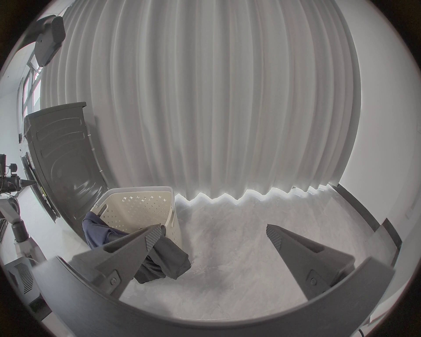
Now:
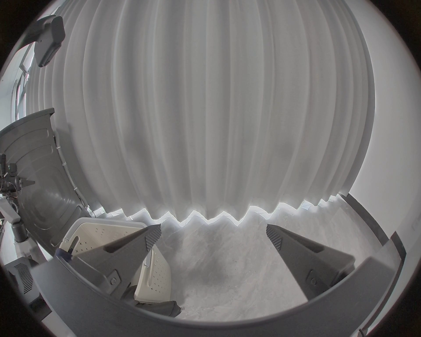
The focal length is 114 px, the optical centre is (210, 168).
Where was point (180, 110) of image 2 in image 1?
[194, 110]
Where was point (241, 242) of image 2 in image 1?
[240, 216]
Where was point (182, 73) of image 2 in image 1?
[196, 84]
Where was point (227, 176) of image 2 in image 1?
[227, 160]
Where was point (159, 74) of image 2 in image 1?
[180, 85]
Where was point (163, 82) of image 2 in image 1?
[183, 90]
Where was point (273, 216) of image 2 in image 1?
[267, 198]
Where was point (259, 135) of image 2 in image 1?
[250, 129]
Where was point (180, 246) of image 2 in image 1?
[189, 219]
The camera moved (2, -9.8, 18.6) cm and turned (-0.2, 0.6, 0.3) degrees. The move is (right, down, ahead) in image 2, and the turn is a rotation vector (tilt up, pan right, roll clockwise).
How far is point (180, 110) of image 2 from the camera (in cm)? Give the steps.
Match in image 1: (194, 110)
Lens distortion: too large to triangulate
Depth ≈ 44.5 cm
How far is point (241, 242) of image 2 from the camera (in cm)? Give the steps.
Match in image 1: (240, 216)
Lens distortion: too large to triangulate
Depth ≈ 58.9 cm
